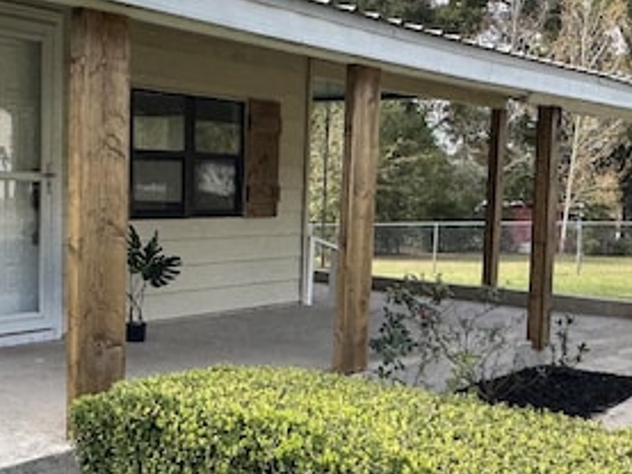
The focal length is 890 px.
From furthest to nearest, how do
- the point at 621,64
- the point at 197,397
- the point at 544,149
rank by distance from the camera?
the point at 621,64, the point at 544,149, the point at 197,397

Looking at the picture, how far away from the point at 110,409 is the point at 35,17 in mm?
3093

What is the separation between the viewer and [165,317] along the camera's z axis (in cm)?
665

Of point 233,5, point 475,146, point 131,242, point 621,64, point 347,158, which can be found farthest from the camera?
point 475,146

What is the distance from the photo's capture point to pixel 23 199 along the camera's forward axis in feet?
17.6

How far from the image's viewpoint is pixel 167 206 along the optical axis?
21.8ft

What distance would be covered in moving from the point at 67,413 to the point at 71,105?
1239 millimetres

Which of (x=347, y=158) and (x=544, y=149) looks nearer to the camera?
(x=347, y=158)

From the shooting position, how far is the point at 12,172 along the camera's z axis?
17.2 ft

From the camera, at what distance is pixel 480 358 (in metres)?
5.57

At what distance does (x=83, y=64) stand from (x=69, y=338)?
3.56 feet

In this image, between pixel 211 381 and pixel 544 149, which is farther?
pixel 544 149

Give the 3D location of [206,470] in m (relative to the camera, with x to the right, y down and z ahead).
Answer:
(-0.35, 0.75, 2.82)

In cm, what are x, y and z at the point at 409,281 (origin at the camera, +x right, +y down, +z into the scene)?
(62, 30, 611)

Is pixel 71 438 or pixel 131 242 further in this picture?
pixel 131 242

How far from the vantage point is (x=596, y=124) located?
2316 cm

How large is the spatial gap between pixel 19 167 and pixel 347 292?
7.01 feet

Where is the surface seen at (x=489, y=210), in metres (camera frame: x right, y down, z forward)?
(1.84, -0.28, 9.81)

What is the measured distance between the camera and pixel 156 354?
5.39 meters

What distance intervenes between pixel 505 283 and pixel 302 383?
11560mm

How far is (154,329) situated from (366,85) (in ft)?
7.88

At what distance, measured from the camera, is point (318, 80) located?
30.6 ft

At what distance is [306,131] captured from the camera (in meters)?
7.98
